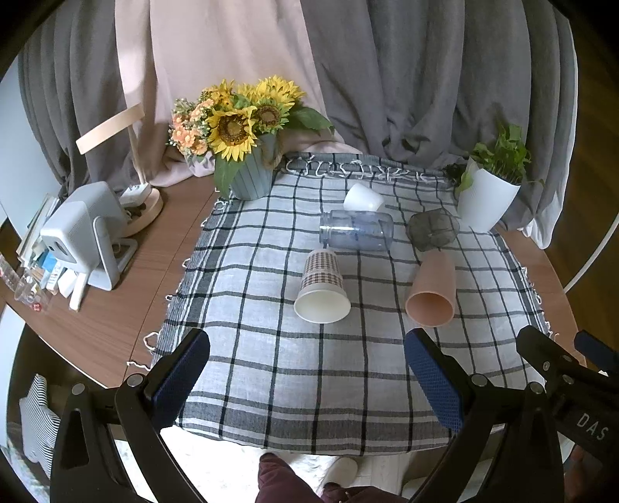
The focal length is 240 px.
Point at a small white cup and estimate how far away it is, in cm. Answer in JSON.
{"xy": [321, 301], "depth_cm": 30.1}
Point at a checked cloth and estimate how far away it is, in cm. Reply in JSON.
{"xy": [282, 381], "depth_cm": 27.7}
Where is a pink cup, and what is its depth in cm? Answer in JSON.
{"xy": [430, 303], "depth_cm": 32.3}
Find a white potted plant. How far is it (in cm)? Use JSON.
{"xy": [493, 177], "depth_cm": 34.4}
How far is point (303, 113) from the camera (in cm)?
44.6
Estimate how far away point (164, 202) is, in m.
0.56
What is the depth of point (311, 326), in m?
0.33
